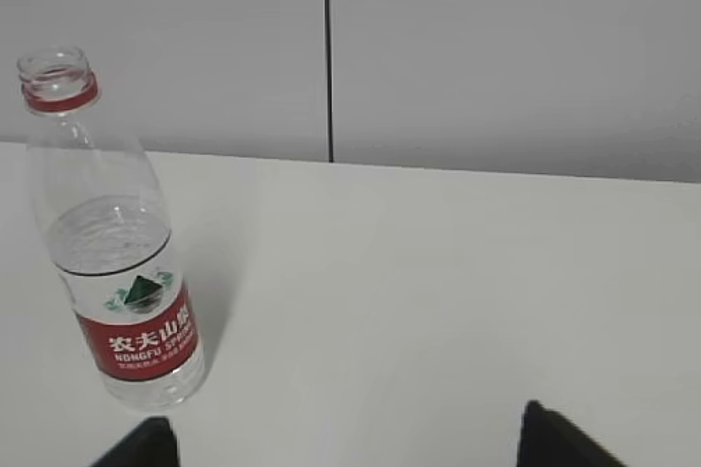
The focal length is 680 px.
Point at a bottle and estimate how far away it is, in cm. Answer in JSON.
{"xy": [116, 251], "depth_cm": 34.9}
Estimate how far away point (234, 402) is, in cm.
45.0
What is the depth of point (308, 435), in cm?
43.3
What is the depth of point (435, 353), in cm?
47.8
